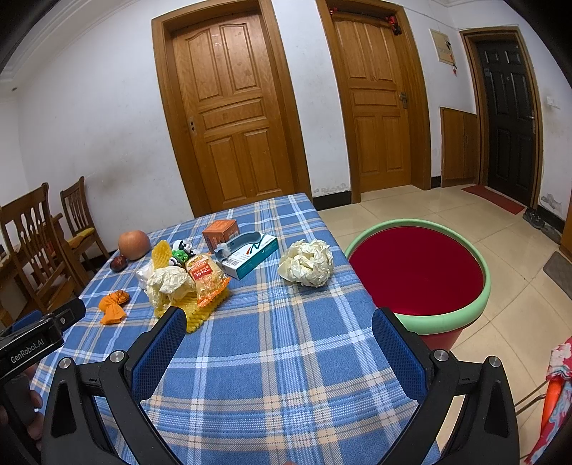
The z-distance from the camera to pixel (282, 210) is 47.4 centimeters.
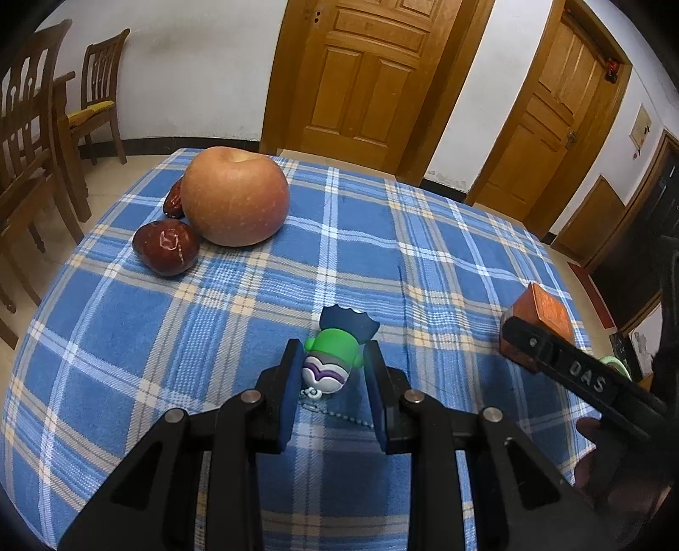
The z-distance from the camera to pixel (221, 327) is 13.3 centimeters.
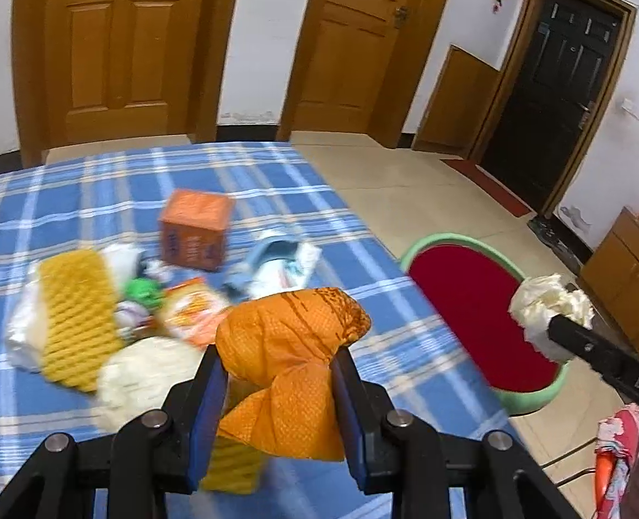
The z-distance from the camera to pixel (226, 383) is 10.5 centimeters.
